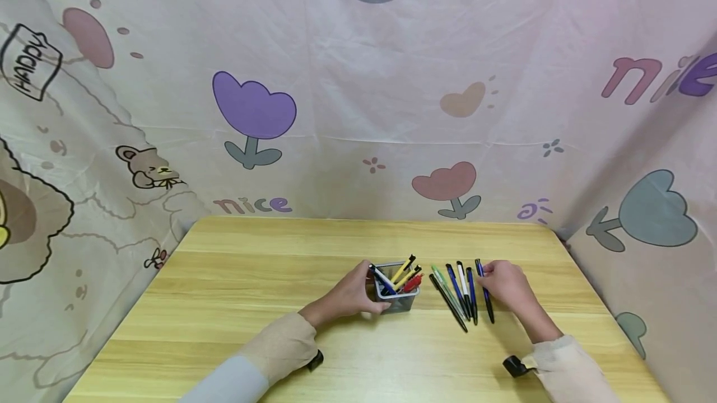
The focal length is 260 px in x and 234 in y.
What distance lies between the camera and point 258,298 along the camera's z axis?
0.555 metres

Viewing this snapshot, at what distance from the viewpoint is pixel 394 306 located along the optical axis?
0.542 m

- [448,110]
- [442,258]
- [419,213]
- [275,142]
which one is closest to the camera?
[448,110]

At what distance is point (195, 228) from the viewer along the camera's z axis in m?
0.696

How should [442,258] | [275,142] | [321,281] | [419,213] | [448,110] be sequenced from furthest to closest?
[419,213]
[442,258]
[321,281]
[275,142]
[448,110]

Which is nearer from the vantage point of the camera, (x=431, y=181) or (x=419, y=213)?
(x=431, y=181)

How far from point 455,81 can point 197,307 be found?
2.249 ft

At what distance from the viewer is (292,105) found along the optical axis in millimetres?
467

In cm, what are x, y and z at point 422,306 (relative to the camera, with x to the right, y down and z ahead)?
(12.1, 25.3, 55.5)

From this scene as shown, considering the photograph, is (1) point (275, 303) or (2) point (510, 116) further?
(1) point (275, 303)

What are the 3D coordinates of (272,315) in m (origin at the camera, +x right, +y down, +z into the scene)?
(-0.188, 0.261, 0.528)

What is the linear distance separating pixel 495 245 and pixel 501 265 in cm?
20.2

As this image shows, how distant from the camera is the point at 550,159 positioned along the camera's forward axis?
58.1 cm

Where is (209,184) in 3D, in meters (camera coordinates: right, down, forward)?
(-0.381, -0.042, 0.633)

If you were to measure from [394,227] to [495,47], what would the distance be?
0.495 m

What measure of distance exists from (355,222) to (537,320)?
464mm

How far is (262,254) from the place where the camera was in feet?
2.113

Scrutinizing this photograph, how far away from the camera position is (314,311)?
45.3cm

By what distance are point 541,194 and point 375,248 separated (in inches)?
17.59

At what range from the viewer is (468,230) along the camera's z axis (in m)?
0.726

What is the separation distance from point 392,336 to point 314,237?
32.2cm

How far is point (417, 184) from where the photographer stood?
622mm

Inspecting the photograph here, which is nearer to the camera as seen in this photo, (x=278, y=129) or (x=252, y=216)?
(x=278, y=129)
